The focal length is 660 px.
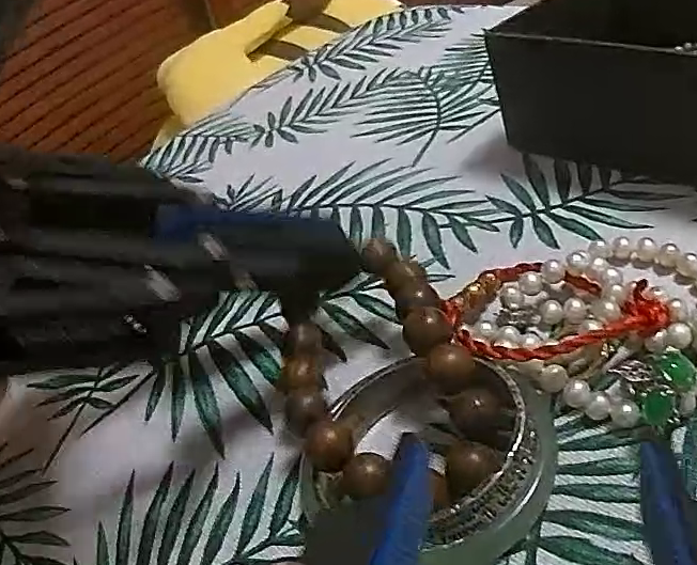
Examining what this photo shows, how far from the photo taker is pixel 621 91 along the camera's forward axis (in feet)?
0.725

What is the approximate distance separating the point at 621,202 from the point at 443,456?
12.5 centimetres

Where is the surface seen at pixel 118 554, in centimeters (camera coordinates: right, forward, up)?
(-7.7, 18.7, -8.2)

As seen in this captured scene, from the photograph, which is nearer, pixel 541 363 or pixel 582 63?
pixel 541 363

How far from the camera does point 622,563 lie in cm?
13.2

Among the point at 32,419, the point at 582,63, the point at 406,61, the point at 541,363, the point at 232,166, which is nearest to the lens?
the point at 541,363

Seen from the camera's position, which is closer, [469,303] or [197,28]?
[469,303]

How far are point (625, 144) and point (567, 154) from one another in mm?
32

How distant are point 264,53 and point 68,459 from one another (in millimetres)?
637

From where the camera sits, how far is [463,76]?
1.222 ft

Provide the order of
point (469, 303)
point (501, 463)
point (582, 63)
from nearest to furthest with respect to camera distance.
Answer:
point (501, 463), point (469, 303), point (582, 63)

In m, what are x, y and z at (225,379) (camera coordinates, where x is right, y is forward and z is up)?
(-0.045, 0.233, -0.034)

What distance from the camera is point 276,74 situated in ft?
1.596

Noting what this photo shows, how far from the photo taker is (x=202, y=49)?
72.0cm

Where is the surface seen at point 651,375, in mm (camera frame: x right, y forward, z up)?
(76, 152, -24)

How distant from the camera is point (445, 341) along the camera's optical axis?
17.5 cm

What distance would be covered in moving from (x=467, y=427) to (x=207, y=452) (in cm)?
9.3

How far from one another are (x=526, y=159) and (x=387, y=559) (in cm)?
22.1

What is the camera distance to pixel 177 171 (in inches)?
15.81

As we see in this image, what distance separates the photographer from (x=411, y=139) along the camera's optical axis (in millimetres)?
327

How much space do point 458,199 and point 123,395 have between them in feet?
0.517

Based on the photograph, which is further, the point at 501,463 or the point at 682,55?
the point at 682,55

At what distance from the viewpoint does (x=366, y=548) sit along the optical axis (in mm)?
91
